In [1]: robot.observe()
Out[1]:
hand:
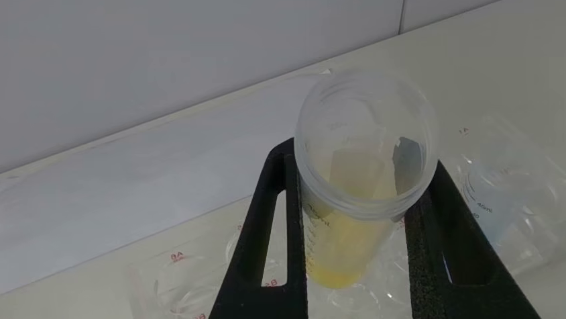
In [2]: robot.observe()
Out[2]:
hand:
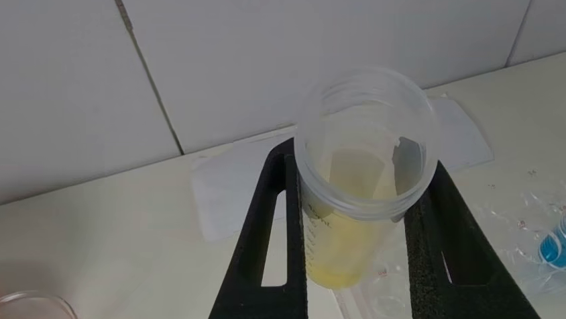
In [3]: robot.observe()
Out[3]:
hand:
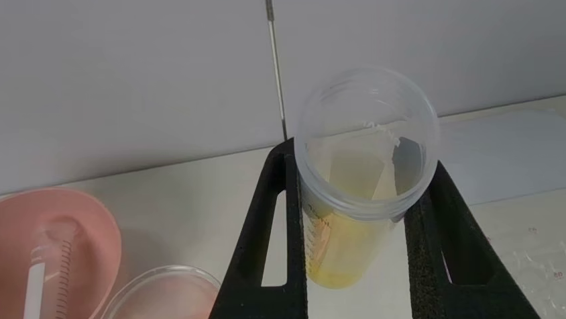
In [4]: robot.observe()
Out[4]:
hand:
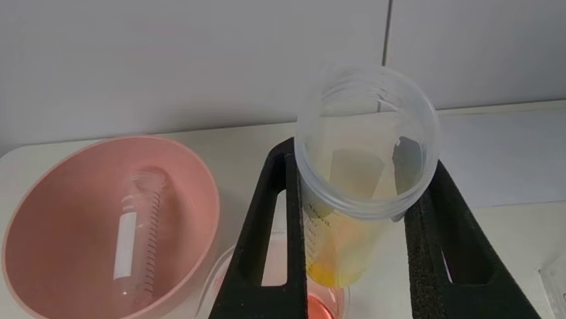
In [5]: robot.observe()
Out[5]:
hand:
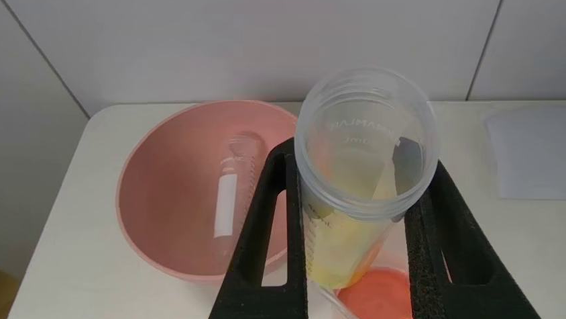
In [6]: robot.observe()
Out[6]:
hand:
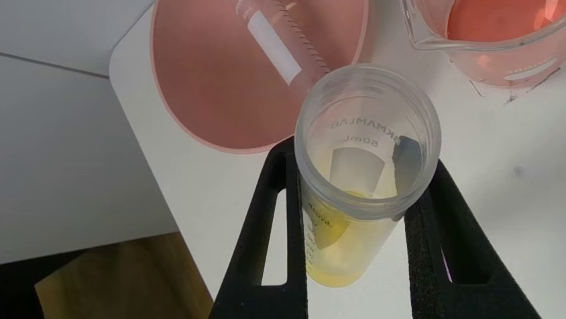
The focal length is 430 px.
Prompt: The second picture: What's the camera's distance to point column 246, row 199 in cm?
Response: 42.4 centimeters.

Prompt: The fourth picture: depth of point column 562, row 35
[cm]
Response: 36.5 centimeters.

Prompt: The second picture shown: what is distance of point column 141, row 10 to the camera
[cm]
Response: 34.8 centimeters.

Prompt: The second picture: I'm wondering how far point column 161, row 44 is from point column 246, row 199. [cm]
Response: 15.9 centimeters.

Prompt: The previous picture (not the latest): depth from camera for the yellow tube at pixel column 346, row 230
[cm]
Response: 10.9 centimeters.

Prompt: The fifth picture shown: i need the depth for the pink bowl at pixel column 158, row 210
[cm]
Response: 34.9 centimeters.

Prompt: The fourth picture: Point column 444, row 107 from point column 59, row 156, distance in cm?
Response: 39.5 centimeters.

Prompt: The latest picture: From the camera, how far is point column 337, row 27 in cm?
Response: 29.2 centimeters.

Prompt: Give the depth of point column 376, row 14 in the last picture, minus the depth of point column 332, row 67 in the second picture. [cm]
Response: -14.8 centimeters.

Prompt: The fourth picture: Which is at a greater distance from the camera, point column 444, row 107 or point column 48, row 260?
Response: Point column 444, row 107.

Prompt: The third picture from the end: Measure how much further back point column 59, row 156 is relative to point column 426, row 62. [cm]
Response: 6.3 centimeters.

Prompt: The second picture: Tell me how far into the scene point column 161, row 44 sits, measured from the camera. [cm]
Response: 37.4 centimeters.

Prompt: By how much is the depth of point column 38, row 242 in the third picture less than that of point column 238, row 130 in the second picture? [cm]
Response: 8.8 centimeters.

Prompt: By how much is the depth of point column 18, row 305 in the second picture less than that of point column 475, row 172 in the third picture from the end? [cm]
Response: 11.5 centimeters.

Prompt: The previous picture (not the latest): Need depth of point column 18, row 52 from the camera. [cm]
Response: 41.3 centimeters.

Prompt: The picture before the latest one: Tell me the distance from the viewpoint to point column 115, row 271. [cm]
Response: 36.6 centimeters.

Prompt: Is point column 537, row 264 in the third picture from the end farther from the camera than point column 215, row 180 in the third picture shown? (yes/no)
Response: No.

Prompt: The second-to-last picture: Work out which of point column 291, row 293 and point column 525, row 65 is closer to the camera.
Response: Point column 291, row 293.

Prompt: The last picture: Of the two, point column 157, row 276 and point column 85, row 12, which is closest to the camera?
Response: Point column 85, row 12.

